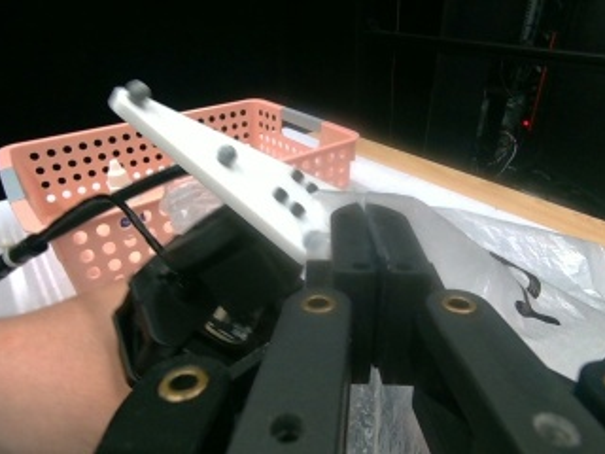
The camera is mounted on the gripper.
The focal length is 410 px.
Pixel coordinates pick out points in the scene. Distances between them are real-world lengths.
The direct distance between point x=354, y=261 and point x=118, y=243 works out to 269 millimetres.
Between point x=441, y=61 and point x=118, y=243, the lens is nearest to point x=118, y=243.
Relative to the camera, point x=210, y=33 sits at a depth of 1088 millimetres.
In camera coordinates, point x=354, y=261 has a depth of 82 millimetres.
Of point x=87, y=27 and point x=500, y=67, nearest the camera position is point x=87, y=27.
The direct distance between point x=210, y=33 and point x=441, y=61 works out to 759 millimetres.
The camera is separated from point x=293, y=91 by 1417 millimetres.
